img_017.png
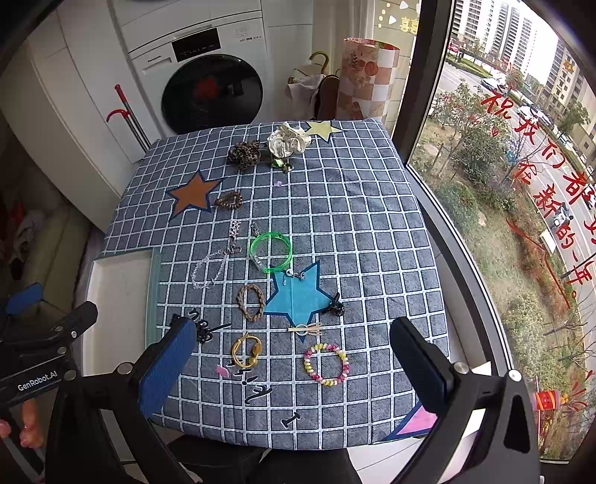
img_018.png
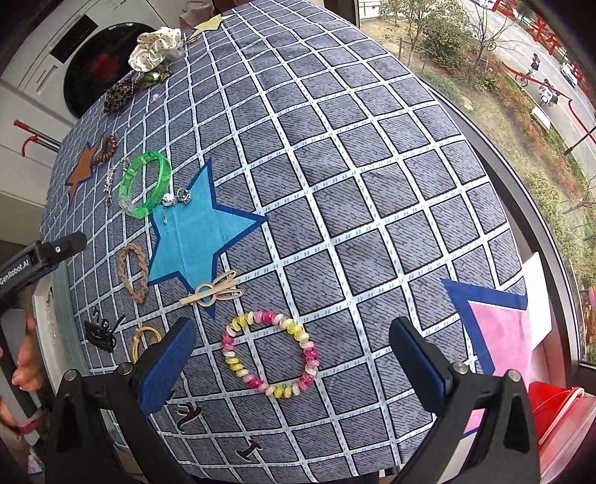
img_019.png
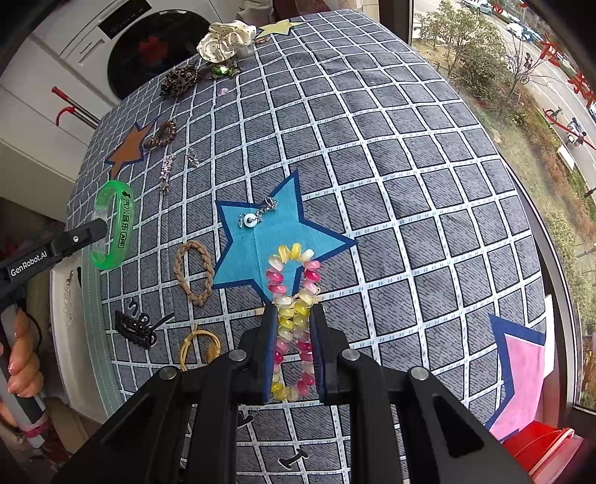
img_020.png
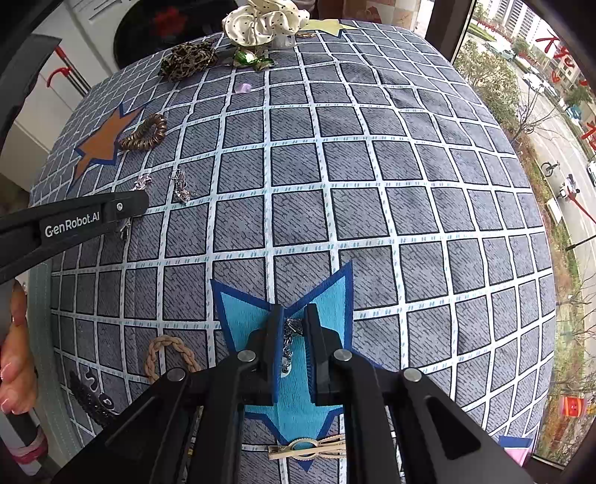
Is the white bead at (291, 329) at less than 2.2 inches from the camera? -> no
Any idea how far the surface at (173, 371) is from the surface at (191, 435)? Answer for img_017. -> About 13.9 inches.
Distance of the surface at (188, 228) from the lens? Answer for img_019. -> Somewhere near 8.8 inches.
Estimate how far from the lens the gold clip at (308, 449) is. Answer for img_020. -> Around 4.1 inches.
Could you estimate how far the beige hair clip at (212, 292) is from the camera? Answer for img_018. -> The beige hair clip at (212, 292) sits about 6.7 inches away.
